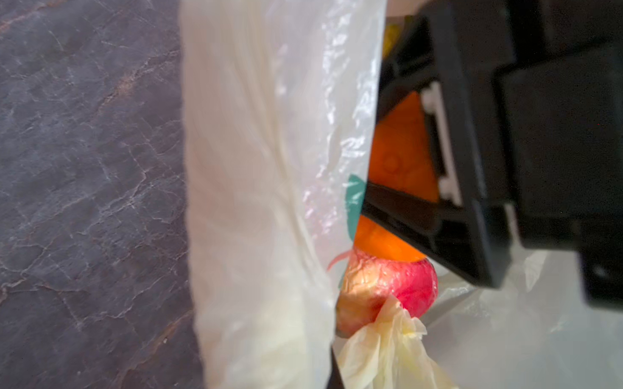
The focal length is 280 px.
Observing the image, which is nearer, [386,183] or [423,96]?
[423,96]

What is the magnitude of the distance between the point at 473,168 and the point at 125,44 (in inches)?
11.11

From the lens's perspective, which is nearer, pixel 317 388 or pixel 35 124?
pixel 317 388

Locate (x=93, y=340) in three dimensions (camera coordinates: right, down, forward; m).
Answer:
(-0.141, 0.087, 0.187)

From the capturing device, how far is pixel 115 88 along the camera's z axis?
228 mm

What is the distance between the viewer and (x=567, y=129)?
2.08 inches

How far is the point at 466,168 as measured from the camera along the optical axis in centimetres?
7.0

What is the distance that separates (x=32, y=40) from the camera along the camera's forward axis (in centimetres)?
23.1

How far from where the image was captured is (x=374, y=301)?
0.474 feet

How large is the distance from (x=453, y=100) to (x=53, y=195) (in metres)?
0.259

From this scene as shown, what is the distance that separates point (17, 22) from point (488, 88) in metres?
0.349

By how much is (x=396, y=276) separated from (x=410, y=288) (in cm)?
1.2

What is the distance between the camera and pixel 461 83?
0.217 ft

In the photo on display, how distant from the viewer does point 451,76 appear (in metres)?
0.067

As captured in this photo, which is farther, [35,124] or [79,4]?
[79,4]

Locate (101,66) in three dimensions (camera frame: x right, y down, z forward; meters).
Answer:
(-0.171, -0.098, 0.231)

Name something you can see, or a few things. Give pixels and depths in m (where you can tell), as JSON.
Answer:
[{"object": "red apple", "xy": [392, 282], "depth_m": 0.150}, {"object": "orange", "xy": [401, 145]}]

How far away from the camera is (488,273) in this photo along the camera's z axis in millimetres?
75
